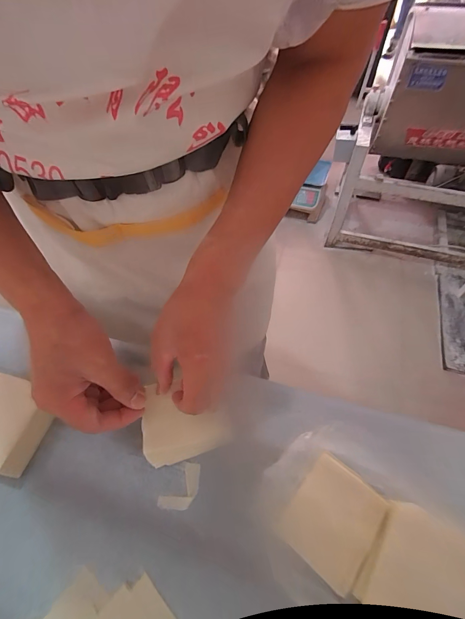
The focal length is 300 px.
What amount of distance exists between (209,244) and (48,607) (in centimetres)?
37.3

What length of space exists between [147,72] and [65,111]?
79 millimetres

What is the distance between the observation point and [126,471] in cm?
33.7

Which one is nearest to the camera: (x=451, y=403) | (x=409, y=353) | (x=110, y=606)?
(x=110, y=606)

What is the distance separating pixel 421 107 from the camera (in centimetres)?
109.7

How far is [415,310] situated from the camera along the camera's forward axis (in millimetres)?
1416

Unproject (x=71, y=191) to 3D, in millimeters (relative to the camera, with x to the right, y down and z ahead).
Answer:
(-165, -122, 307)

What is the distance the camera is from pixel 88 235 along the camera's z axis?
34.0cm

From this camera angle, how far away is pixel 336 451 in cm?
32.7

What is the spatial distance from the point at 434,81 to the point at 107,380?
1.327 metres

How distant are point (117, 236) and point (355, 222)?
1.568 metres

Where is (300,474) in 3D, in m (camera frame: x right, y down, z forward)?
(0.072, 0.175, 0.318)

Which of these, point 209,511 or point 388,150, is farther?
point 388,150

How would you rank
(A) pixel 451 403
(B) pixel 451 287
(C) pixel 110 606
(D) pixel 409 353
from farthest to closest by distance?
(B) pixel 451 287 > (D) pixel 409 353 > (A) pixel 451 403 > (C) pixel 110 606

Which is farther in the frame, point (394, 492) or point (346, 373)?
point (346, 373)

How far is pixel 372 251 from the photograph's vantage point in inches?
63.18

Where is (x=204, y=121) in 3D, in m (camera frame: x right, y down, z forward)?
(-0.026, -0.173, 0.275)

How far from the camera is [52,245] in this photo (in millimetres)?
375

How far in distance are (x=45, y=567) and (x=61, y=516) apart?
0.136 feet

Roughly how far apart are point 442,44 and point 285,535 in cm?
137.4

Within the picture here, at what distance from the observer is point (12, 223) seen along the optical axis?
0.966 ft

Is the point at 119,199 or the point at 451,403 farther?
the point at 451,403

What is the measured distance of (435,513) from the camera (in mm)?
290
